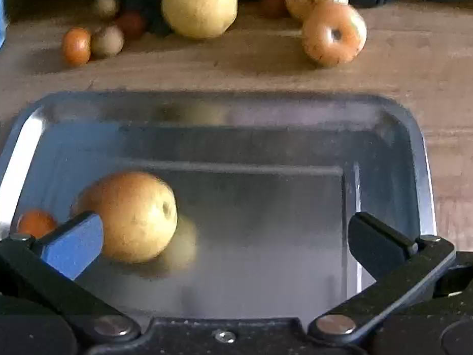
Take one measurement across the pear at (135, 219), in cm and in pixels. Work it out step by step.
True span ≈ 5.3 cm
Edge pixels: (106, 176), (159, 255)
Span in the image = sqrt((159 - 106)^2 + (255 - 176)^2) = 95 px
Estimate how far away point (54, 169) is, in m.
0.266
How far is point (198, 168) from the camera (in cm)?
25.0
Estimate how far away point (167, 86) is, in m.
0.295
